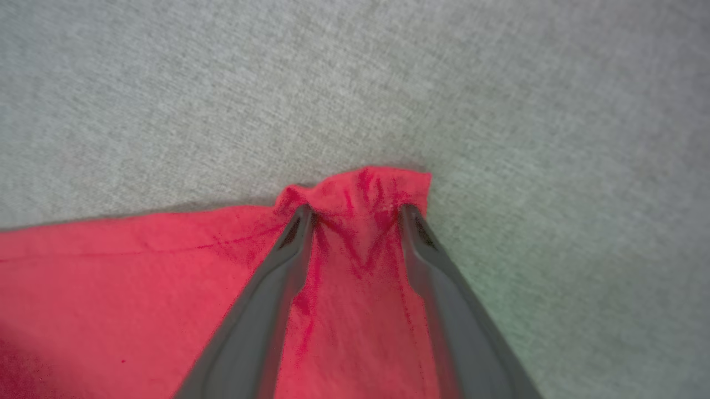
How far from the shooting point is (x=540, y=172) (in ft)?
0.250

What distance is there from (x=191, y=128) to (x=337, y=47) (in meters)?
0.060

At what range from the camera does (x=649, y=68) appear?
69 mm

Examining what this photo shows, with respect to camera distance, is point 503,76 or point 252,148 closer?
point 503,76

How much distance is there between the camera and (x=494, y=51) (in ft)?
0.232

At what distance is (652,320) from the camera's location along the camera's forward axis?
0.086 metres

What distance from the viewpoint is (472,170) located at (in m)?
0.080

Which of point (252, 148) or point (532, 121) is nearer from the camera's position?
point (532, 121)

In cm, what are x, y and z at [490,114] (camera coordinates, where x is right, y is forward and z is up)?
(3.8, 7.5, 2.3)

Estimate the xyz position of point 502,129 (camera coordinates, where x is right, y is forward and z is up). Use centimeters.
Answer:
(4.1, 7.5, 1.9)

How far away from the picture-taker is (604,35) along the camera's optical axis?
6.8 cm

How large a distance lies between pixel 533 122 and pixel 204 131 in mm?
107

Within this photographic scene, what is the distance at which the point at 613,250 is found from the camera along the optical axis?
0.081m

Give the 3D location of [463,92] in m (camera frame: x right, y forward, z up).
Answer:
(0.031, 0.076, 0.030)

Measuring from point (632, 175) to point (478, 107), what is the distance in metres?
0.050

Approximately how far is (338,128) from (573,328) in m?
0.103

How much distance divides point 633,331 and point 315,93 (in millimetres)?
135

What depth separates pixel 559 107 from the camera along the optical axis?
0.237 feet

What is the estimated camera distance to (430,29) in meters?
0.074

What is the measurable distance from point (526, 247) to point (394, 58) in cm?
7.0
